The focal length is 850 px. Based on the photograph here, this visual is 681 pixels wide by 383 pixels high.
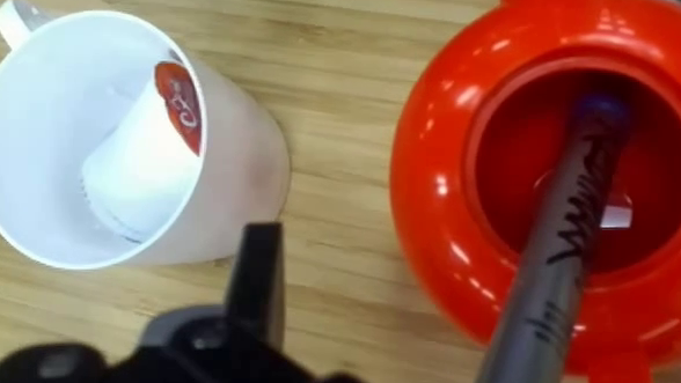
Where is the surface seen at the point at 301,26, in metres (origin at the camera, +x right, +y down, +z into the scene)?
(-0.014, -0.061, 0.310)

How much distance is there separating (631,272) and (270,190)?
12.8 cm

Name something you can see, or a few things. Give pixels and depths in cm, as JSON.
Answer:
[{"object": "marker", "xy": [553, 280], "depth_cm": 17.3}, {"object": "mug", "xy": [246, 164], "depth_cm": 25.9}, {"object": "red-marked cup", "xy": [141, 175], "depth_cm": 26.3}]

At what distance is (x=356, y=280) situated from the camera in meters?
0.29

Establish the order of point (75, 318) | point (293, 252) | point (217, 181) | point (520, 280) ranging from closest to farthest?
point (520, 280) → point (217, 181) → point (293, 252) → point (75, 318)

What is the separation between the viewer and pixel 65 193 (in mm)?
267

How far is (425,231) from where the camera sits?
0.700 ft

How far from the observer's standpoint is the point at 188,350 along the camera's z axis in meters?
0.11

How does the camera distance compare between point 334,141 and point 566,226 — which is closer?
point 566,226

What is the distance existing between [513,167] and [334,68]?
100 millimetres

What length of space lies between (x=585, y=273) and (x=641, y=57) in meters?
0.06

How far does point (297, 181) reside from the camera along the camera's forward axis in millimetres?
304

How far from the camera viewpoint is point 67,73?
25.6 centimetres

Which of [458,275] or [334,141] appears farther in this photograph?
[334,141]

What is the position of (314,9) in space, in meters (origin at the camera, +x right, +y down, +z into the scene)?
(-0.009, -0.067, 0.309)

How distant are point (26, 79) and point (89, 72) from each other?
0.02 meters

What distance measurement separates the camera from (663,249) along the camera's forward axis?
0.643 ft

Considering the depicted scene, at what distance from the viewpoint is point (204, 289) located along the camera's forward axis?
1.018 ft
